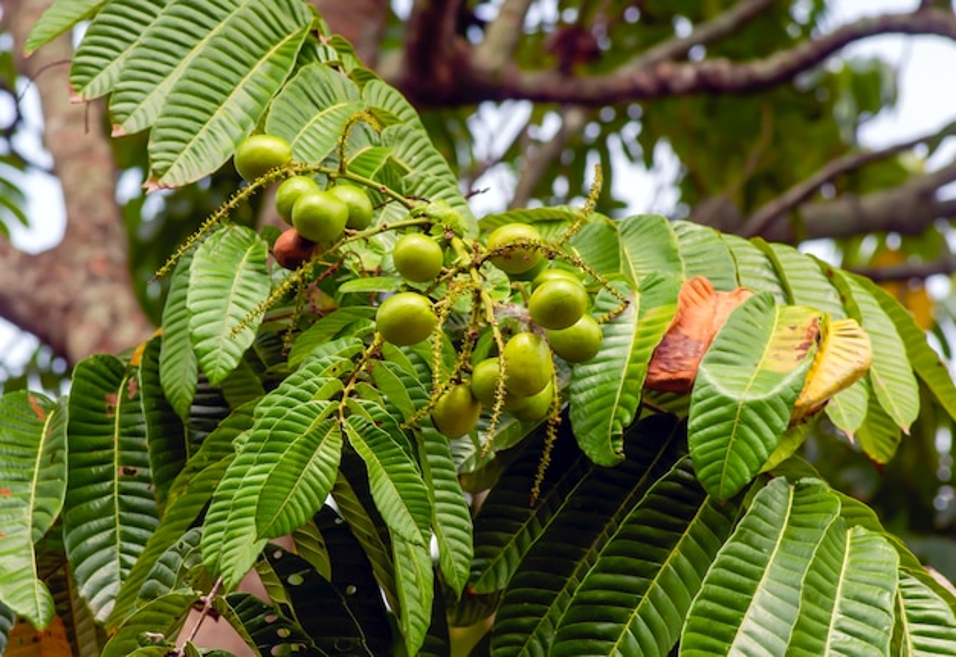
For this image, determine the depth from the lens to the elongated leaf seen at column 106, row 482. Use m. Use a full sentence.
In camera coordinates, the elongated leaf seen at column 106, row 482 has a depth of 1.056 m.
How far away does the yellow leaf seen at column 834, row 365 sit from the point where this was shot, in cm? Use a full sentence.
The yellow leaf seen at column 834, row 365 lies at roughly 97.6 cm from the camera.
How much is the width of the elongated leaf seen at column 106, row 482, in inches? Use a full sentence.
The elongated leaf seen at column 106, row 482 has a width of 1.9 in.
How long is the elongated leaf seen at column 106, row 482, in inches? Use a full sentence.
The physical length of the elongated leaf seen at column 106, row 482 comes to roughly 6.2 in.
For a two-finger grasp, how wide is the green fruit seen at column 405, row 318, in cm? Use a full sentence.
A gripper closing on the green fruit seen at column 405, row 318 needs an opening of about 3.0 cm.
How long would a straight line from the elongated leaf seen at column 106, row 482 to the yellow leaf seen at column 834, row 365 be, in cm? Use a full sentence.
Measured in 3D, the distance from the elongated leaf seen at column 106, row 482 to the yellow leaf seen at column 834, row 365 is 43.0 cm.
